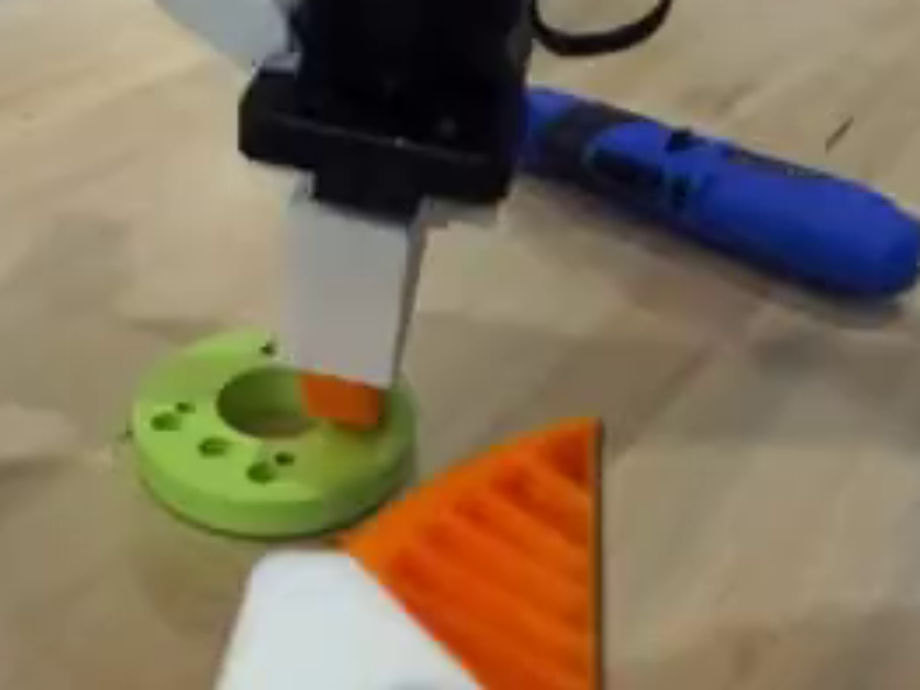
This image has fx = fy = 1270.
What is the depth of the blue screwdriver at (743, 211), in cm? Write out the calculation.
Actual size ≈ 4.3 cm
Opposite edges: (731, 253), (761, 155)
Apparent size = √((761 − 731)² + (253 − 155)²) = 102 px
Distance = focal length × actual size / apparent size = 1270 × 4.3 / 102 = 53.5 cm
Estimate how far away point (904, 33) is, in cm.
81.4
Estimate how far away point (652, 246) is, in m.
0.559
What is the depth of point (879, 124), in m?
0.699
